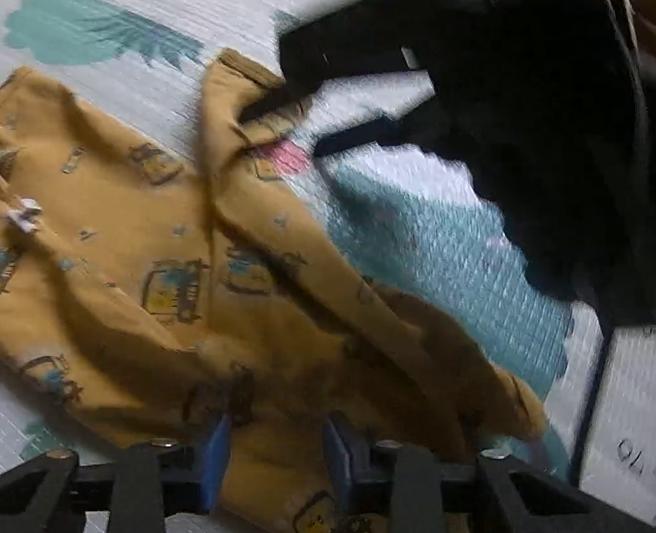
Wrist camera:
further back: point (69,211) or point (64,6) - Point (64,6).
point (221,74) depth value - 282 mm.
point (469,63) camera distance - 141 mm.
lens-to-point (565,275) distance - 158 mm.
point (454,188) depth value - 308 mm.
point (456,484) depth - 89 mm.
